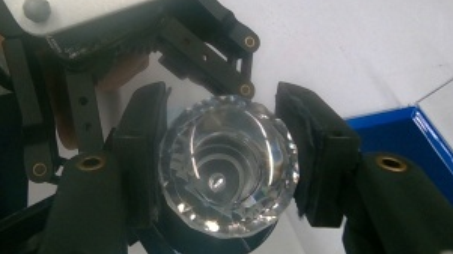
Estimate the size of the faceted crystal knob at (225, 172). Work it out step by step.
Real size ≈ 3.4 cm
Edge pixels: (203, 232), (252, 102)
Size in pixels = √((252 - 203)² + (232 - 102)²) = 139 px
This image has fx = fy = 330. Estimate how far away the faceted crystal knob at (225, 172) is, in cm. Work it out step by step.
Distance from the camera = focal length × real size / size in pixels = 330 × 3.4 / 139 = 8.1 cm
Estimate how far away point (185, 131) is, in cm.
8.4
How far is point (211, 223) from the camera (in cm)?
7.5
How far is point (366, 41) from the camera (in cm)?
30.0
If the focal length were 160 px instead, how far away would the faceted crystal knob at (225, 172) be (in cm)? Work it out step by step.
Distance from the camera = focal length × real size / size in pixels = 160 × 3.4 / 139 = 3.9 cm
